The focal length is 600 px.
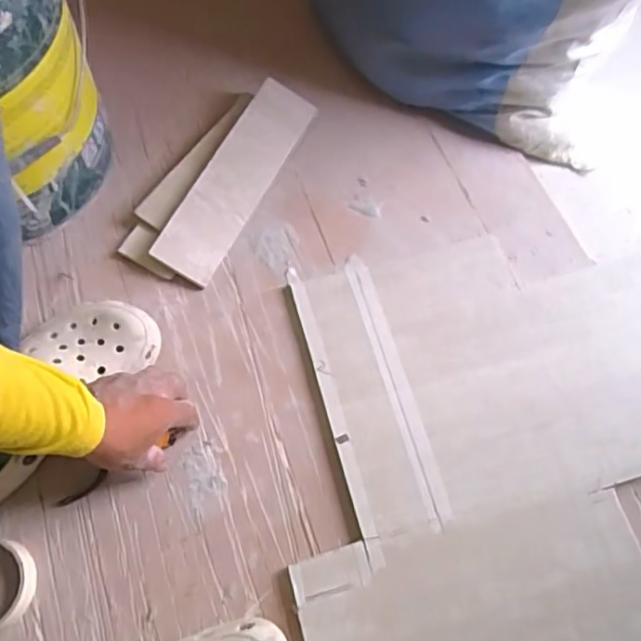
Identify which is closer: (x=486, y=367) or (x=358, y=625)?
(x=358, y=625)

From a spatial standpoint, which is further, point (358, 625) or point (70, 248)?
point (70, 248)

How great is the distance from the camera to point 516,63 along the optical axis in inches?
26.90

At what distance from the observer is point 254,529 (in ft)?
1.91

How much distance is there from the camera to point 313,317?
0.66 meters

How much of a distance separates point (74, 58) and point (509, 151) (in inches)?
20.32

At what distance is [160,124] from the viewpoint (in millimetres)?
789

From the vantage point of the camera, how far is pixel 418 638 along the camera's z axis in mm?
534

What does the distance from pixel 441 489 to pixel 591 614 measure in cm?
16.6

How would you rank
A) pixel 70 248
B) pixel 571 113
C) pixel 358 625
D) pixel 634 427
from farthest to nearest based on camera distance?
pixel 571 113, pixel 70 248, pixel 634 427, pixel 358 625

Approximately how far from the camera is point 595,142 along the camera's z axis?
0.79 m

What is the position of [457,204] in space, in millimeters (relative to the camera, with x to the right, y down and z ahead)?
(166, -140, 727)

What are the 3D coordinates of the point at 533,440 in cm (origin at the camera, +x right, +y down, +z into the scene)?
(21.4, 12.1, 60.4)

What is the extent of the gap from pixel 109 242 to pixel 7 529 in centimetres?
32.8

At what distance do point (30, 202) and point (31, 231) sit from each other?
0.05 m

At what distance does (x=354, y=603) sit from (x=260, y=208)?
1.447ft

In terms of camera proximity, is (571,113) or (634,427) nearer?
(634,427)

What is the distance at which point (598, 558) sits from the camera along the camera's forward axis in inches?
22.03

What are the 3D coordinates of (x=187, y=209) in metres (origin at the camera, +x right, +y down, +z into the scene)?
(-0.153, -0.128, 0.686)

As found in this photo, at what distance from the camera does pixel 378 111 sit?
2.566 ft

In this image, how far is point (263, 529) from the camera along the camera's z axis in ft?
1.92

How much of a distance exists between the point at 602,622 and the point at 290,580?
0.28m

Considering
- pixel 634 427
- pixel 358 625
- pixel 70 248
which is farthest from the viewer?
pixel 70 248
